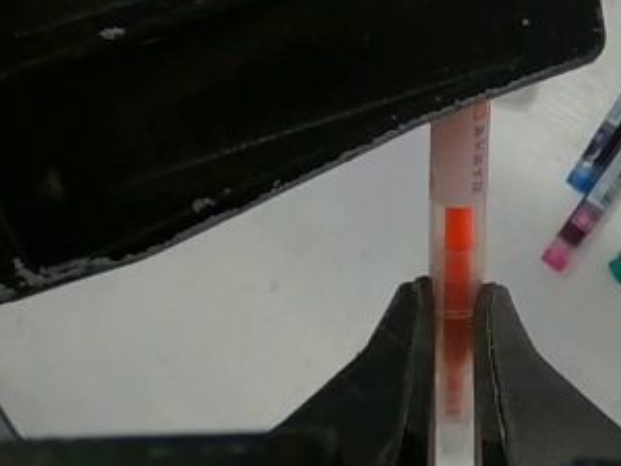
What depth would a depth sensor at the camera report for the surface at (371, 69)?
The camera is 10.4 centimetres from the surface at (371, 69).

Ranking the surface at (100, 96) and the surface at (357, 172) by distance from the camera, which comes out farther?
The surface at (357, 172), I'd say.

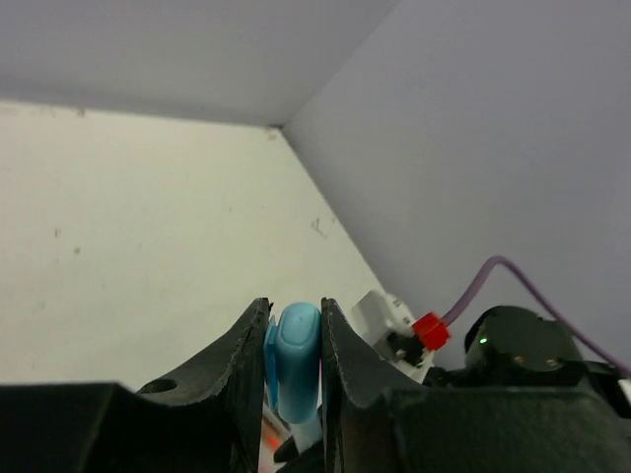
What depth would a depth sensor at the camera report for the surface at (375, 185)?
The camera is 84.3 centimetres from the surface at (375, 185).

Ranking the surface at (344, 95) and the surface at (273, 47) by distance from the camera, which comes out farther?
The surface at (344, 95), I'd say.

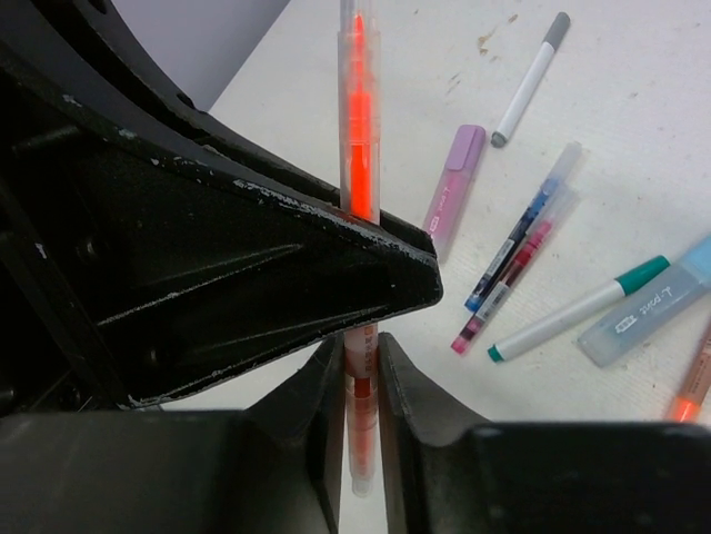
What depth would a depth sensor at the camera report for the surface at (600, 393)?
The camera is 26.4 centimetres from the surface at (600, 393).

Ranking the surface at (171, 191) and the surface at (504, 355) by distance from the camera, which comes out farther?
The surface at (504, 355), I'd say.

